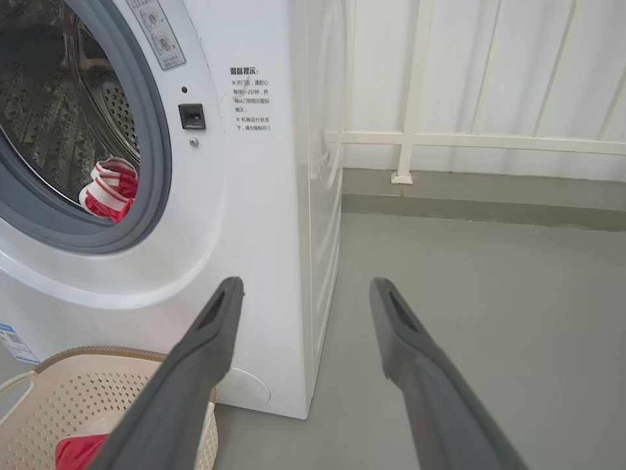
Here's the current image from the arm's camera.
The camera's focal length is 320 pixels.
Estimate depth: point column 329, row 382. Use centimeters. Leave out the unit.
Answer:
57.1
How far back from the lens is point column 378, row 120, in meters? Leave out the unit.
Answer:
1.208
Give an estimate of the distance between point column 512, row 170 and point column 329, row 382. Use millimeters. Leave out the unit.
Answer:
1130
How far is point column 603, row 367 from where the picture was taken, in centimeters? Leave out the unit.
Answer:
59.5
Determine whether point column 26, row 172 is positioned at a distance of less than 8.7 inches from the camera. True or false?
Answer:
False.
